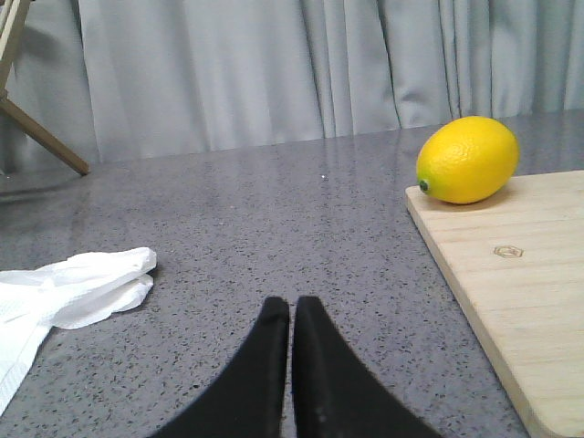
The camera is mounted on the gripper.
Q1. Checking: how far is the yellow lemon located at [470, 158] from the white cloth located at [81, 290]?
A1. 29.5 cm.

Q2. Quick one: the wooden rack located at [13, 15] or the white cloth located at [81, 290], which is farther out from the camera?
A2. The wooden rack.

